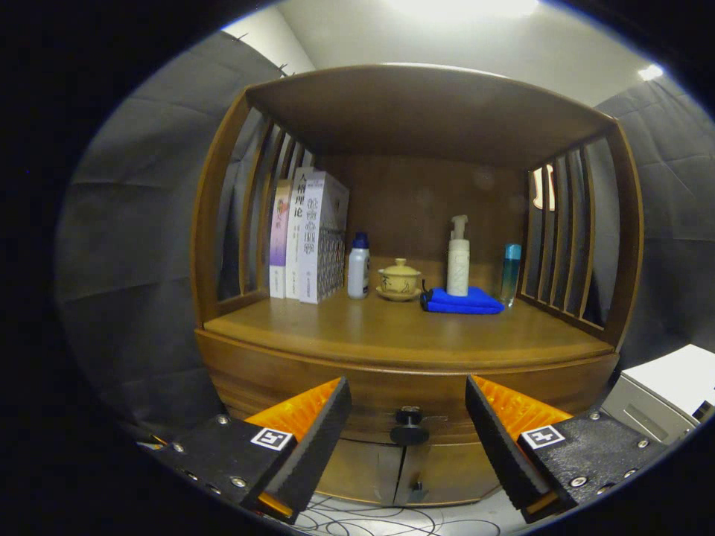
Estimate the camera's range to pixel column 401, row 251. approximately 54.9 centimetres
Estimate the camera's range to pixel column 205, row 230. approximately 25.3 centimetres
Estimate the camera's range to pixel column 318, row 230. approximately 39.2 centimetres
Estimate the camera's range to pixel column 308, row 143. approximately 47.4 centimetres
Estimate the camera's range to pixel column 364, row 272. approximately 44.5 centimetres
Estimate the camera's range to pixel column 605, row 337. approximately 18.3 centimetres
